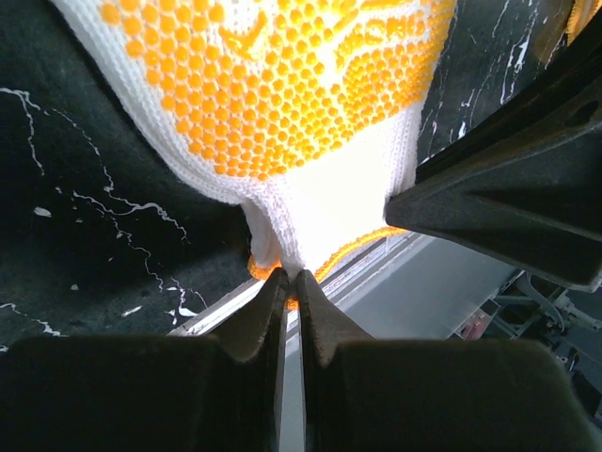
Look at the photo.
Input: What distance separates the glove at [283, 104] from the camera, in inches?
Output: 4.1 inches.
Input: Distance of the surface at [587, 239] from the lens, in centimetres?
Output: 13.3 centimetres.
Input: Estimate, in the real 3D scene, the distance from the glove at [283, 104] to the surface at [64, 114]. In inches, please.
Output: 2.2 inches.
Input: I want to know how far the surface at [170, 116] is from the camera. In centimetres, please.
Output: 8.8 centimetres.
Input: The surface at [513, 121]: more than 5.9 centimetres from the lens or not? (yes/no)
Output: Yes.
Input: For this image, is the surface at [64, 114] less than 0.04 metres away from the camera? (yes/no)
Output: No.
